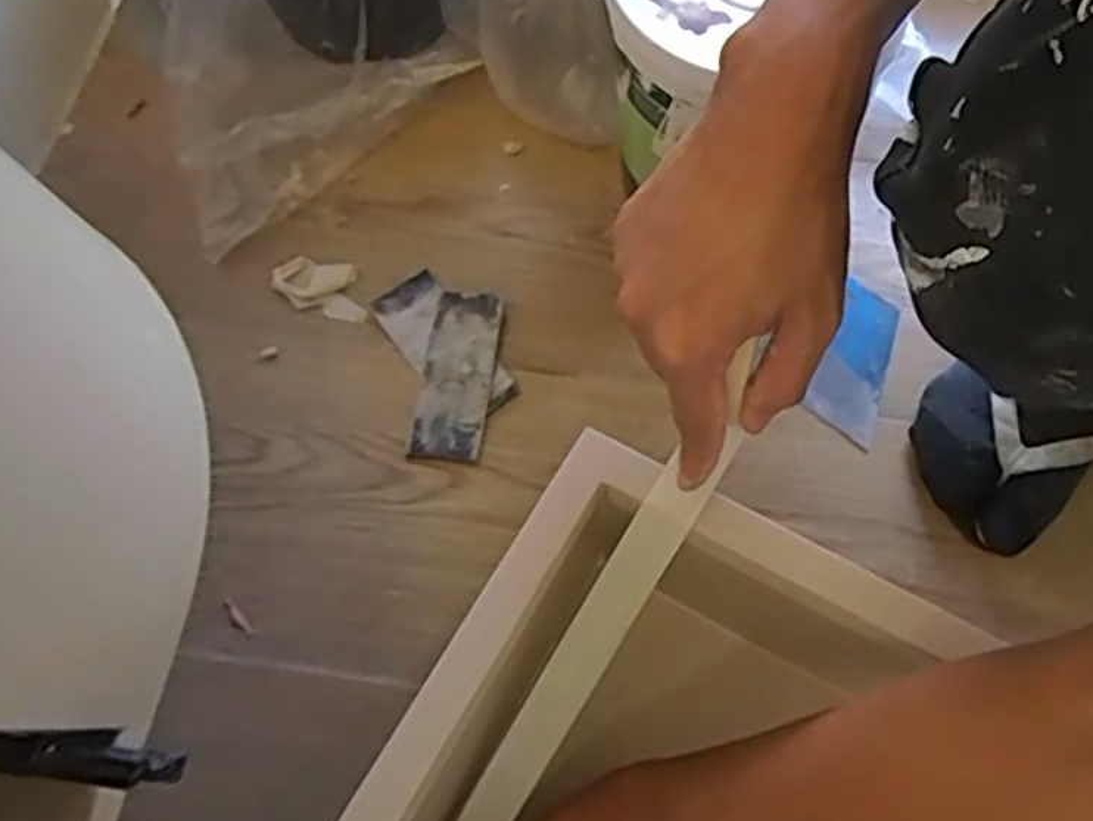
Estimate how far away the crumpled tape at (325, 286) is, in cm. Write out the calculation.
Opposite edges: (272, 270), (366, 318)
Actual size ~ 7.3 cm
Size in pixels = sqrt((366 - 272)**2 + (318 - 270)**2) = 106 px
Focal length ~ 930 px
Distance = focal length * actual size / size in pixels = 930 * 7.3 / 106 = 64.0 cm
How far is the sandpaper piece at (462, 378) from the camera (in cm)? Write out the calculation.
Opposite edges: (476, 293), (442, 462)
Actual size ~ 11.5 cm
Size in pixels = sqrt((476 - 442)**2 + (462 - 293)**2) = 172 px
Distance = focal length * actual size / size in pixels = 930 * 11.5 / 172 = 62.2 cm
